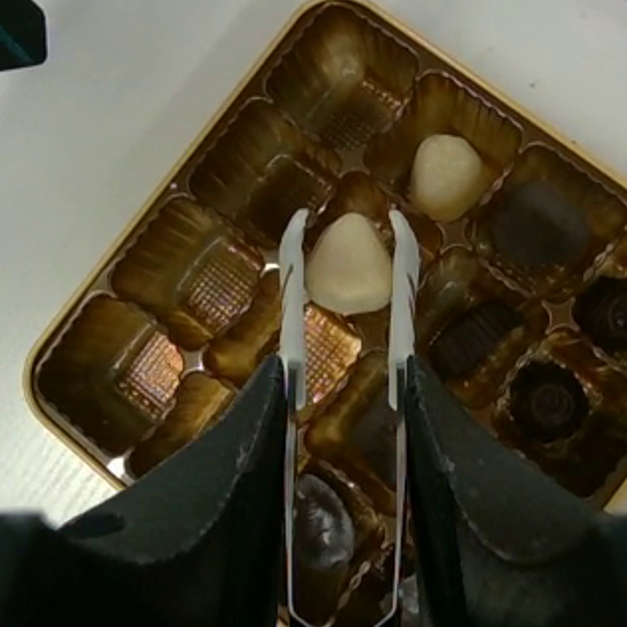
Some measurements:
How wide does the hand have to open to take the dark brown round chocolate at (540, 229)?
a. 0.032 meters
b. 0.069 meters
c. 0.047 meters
a. 0.032 meters
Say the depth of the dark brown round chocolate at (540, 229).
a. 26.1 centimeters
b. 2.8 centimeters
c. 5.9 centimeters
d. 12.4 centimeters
a. 26.1 centimeters
